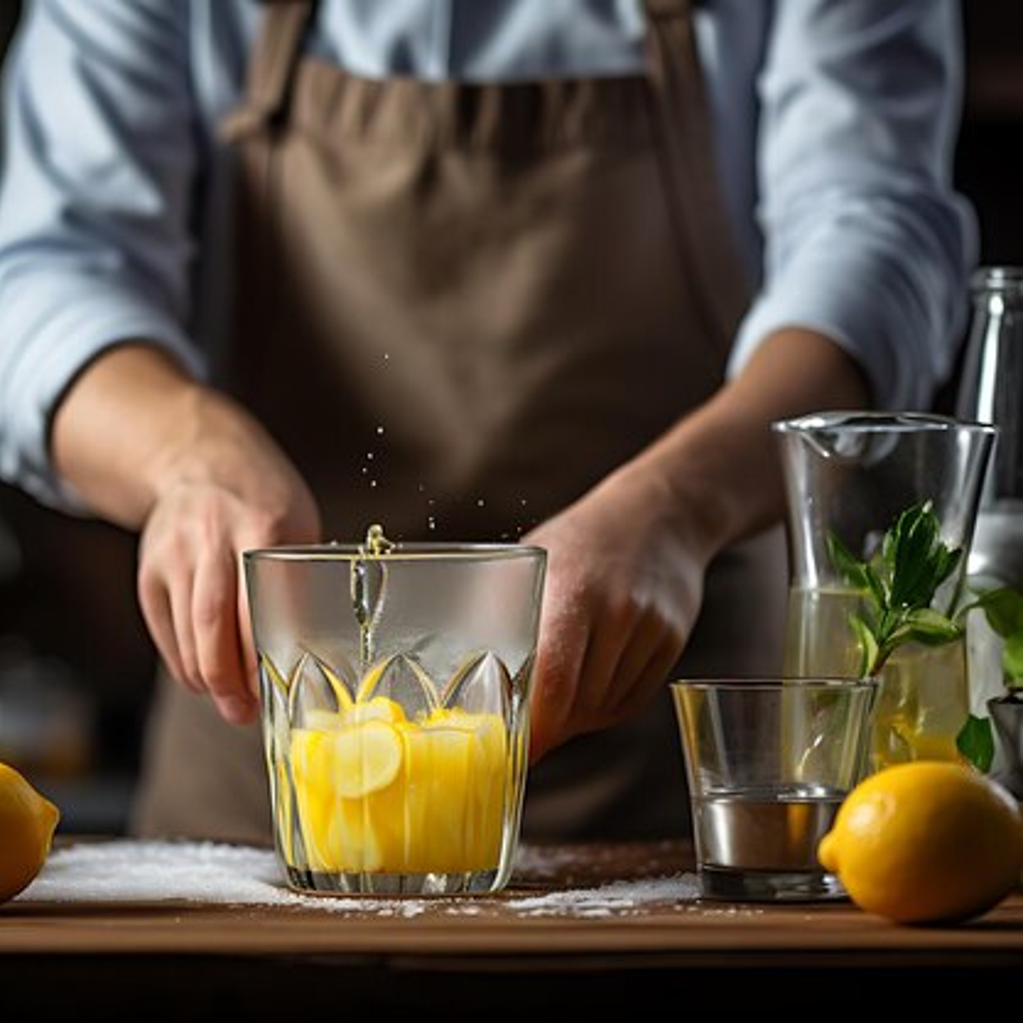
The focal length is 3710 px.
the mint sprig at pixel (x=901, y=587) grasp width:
0.2 feet
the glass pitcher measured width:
0.3 feet
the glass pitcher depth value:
5.6 feet
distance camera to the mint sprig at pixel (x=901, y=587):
5.4 feet
